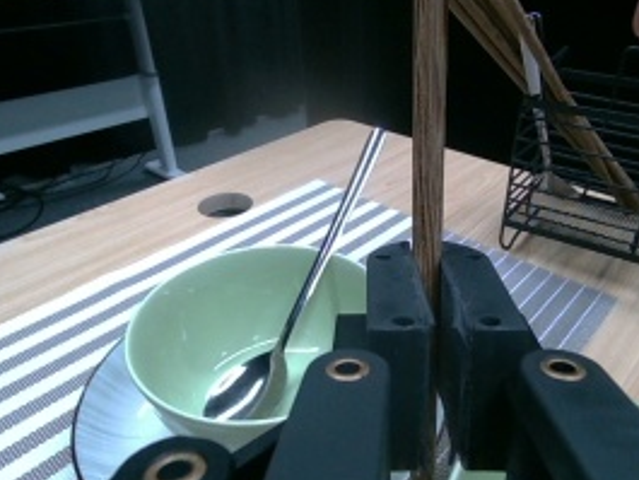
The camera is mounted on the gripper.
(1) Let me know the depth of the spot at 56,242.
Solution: 450 millimetres
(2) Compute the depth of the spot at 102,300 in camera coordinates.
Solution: 379 millimetres
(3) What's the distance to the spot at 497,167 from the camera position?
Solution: 549 millimetres
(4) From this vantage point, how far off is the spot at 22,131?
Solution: 1704 millimetres
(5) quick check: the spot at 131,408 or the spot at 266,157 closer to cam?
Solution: the spot at 131,408
